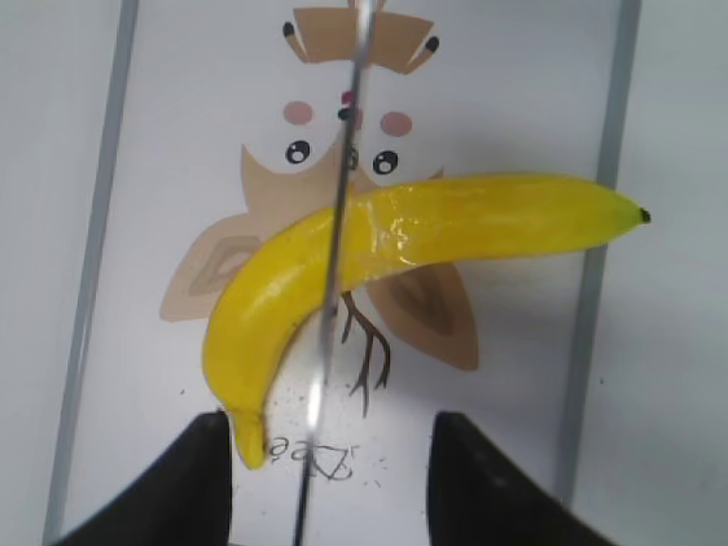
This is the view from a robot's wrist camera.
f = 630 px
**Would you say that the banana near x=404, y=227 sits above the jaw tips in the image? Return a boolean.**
True.

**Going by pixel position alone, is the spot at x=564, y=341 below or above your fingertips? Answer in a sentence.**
In the photo, the spot at x=564, y=341 is above the fingertips.

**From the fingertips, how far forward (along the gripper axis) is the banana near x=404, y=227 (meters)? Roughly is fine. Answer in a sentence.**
The forward distance from the fingertips along the gripper's axis to the banana near x=404, y=227 is 0.13m.

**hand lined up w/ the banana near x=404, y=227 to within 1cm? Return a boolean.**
false

